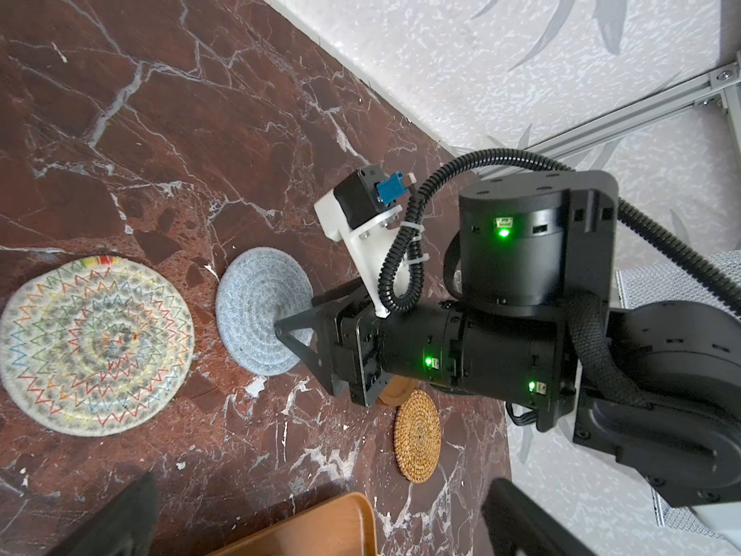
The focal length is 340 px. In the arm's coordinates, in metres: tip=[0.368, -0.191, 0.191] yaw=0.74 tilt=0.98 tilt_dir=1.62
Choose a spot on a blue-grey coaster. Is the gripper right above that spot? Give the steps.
Blue-grey coaster: pixel (265, 290)
Spot straight below the gripper: (123, 437)
Offset right in the image ≈ 0.098 m
Offset up in the image ≈ 0.108 m
Image right, in the arm's axes = (cos(yaw), sin(yaw)) = (cos(0.74), sin(0.74)) = (0.738, 0.674)
Image up, in the arm's axes = (-sin(yaw), cos(yaw)) = (-0.674, 0.738)
Move = offset right · image right + offset up · image up = 0.098 · (0.738, 0.674) + 0.108 · (-0.674, 0.738) = (0.000, 0.146) m
Target = tip + move = (0.368, -0.191) + (0.000, 0.146) = (0.368, -0.045) m
Length of the move = √(0.000² + 0.146²) = 0.146 m
Lined up (within 0.02 m)? 0.146 ≥ 0.02, so no
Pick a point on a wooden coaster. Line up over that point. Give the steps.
Wooden coaster: pixel (417, 417)
Spot straight below the gripper: (123, 437)
Offset right in the image ≈ 0.344 m
Offset up in the image ≈ -0.007 m (as if seen from straight overhead; perspective puts the point's pixel above the landing spot)
Image right, in the arm's axes = (cos(yaw), sin(yaw)) = (cos(0.74), sin(0.74)) = (0.738, 0.674)
Image up, in the arm's axes = (-sin(yaw), cos(yaw)) = (-0.674, 0.738)
Move = offset right · image right + offset up · image up = 0.344 · (0.738, 0.674) + (-0.007) · (-0.674, 0.738) = (0.259, 0.227) m
Target = tip + move = (0.368, -0.191) + (0.259, 0.227) = (0.627, 0.036) m
Length of the move = √(0.259² + 0.227²) = 0.344 m
Lined up before the move (within 0.02 m)? 0.344 ≥ 0.02, so no
